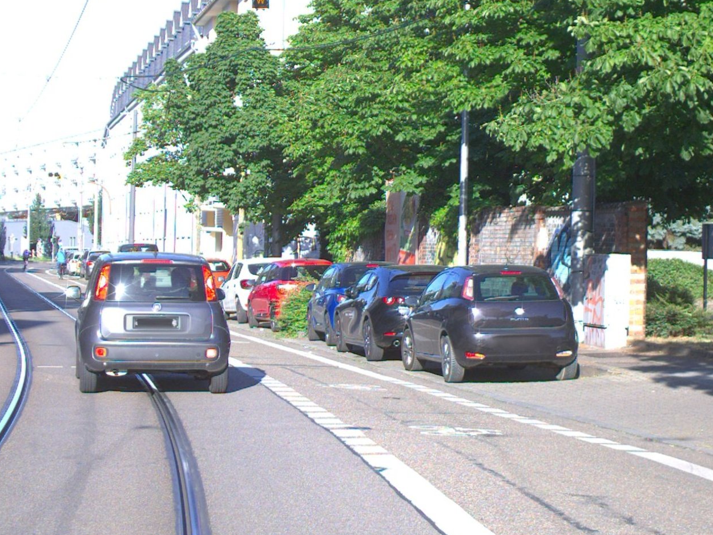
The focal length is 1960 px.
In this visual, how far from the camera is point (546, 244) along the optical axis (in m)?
35.5

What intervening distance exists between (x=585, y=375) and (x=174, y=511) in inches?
534

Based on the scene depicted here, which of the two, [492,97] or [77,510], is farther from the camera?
[492,97]

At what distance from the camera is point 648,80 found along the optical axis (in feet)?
85.3

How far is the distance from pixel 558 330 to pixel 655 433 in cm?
648

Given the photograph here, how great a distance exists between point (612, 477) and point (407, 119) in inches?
1034

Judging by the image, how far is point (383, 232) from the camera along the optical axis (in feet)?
158

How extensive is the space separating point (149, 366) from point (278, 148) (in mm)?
32209

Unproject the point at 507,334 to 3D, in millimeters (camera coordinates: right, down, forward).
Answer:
(1885, 840, 24539)

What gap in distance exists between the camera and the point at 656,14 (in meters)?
25.9

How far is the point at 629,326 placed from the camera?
1167 inches

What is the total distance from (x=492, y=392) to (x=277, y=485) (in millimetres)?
10505

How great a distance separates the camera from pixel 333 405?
19.8 metres

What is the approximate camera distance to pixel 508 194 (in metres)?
42.7

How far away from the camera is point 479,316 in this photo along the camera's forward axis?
24.6m

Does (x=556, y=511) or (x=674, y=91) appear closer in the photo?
(x=556, y=511)

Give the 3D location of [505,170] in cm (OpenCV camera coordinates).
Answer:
(312, -201, 4112)

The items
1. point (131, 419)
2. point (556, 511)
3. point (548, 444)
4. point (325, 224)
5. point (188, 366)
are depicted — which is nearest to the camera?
point (556, 511)

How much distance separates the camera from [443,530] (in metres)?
10.8

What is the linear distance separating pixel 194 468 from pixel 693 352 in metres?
14.7

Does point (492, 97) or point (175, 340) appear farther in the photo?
point (492, 97)

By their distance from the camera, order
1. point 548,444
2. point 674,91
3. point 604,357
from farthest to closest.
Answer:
1. point 604,357
2. point 674,91
3. point 548,444

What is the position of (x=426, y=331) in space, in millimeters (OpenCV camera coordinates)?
(976, 885, 27389)
